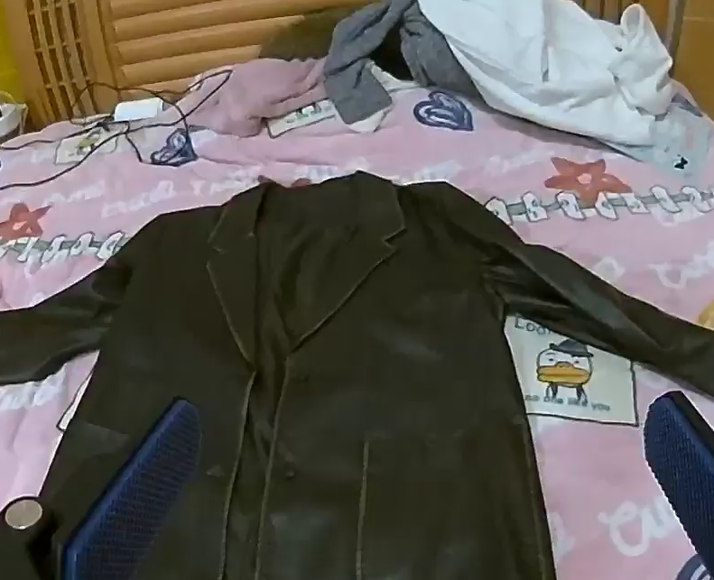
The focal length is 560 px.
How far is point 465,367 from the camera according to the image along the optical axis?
0.624m

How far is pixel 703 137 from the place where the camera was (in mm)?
926

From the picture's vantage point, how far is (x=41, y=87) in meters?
1.279

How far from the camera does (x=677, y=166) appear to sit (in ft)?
2.921

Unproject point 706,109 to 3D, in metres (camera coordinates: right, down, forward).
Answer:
(0.999, -0.507, 1.294)

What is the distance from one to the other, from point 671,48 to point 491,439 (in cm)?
125.2

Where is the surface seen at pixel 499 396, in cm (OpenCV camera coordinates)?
(15.5, 11.9, 58.7)

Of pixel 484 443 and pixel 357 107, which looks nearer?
pixel 484 443

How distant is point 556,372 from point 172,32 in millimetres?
1155

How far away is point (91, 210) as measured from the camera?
37.85 inches

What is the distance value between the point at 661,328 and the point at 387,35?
759 millimetres

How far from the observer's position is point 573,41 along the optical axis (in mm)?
985

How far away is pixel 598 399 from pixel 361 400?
269 mm

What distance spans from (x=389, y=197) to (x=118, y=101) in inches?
34.41

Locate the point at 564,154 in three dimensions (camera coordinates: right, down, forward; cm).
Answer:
(38.1, -24.7, 94.5)

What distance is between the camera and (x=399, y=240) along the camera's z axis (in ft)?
2.605

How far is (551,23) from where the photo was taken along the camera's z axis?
0.975 metres

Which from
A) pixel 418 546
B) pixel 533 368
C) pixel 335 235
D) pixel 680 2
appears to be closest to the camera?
pixel 418 546

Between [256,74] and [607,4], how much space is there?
2.810ft

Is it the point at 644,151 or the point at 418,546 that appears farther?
the point at 644,151

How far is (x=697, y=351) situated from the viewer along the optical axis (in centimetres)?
56.3

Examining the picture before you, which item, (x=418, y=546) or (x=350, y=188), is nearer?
(x=418, y=546)

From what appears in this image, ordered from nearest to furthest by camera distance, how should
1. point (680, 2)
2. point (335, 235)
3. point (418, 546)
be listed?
point (418, 546) < point (335, 235) < point (680, 2)
